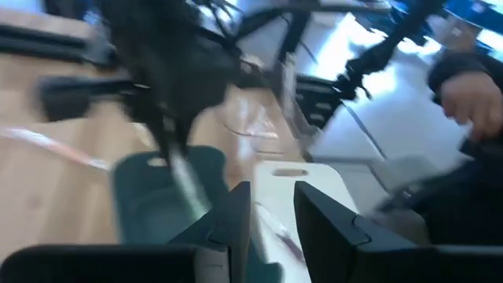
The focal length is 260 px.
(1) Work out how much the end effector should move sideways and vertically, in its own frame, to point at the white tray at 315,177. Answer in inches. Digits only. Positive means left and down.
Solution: [-3.5, +5.2]
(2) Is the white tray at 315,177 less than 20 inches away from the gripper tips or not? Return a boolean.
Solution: true
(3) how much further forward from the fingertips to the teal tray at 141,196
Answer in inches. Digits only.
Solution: 8.0
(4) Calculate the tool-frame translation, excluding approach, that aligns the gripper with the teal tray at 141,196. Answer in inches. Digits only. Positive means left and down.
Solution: [+6.4, +5.1]
